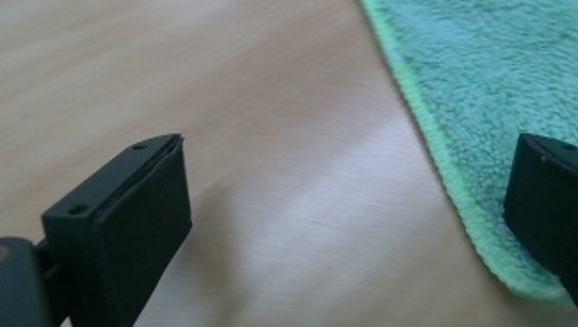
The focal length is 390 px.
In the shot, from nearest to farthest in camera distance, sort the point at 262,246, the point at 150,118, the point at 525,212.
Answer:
the point at 525,212 < the point at 262,246 < the point at 150,118

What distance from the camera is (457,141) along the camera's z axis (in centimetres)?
9.9

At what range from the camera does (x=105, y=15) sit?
0.14 meters

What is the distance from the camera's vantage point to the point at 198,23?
13.6 cm

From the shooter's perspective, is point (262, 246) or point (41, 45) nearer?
point (262, 246)

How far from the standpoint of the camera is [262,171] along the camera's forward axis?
0.11 meters

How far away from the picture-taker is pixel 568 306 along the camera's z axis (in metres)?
0.09

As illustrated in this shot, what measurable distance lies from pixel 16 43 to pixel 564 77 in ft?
0.58

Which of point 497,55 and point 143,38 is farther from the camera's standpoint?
point 143,38

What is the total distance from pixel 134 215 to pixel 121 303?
0.60 inches

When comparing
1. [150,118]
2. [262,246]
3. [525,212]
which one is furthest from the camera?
[150,118]

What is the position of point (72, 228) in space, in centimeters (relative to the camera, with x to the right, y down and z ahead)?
(-3.4, 1.0, 6.5)

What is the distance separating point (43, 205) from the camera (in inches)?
4.55

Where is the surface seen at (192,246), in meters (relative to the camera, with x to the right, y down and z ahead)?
(-0.025, 0.022, 0.105)

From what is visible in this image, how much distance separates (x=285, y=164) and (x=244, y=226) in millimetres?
21

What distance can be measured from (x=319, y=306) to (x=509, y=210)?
5.1 centimetres

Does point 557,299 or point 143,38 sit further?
point 143,38

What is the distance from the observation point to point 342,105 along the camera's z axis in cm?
11.6

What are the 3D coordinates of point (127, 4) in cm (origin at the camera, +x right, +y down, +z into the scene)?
(-5.8, -5.8, 14.4)

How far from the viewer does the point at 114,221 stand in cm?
6.8

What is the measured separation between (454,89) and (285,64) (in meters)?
0.05

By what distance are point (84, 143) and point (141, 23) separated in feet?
0.15

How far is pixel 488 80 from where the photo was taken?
10.2cm
